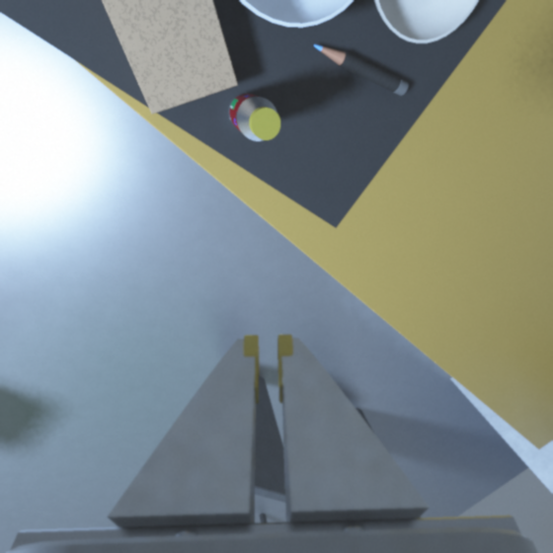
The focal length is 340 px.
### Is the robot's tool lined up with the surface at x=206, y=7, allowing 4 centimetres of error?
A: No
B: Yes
A

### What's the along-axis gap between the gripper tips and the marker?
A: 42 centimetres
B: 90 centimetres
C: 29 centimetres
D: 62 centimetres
A

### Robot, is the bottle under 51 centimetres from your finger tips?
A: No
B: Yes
B

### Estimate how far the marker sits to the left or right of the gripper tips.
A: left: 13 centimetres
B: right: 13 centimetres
B

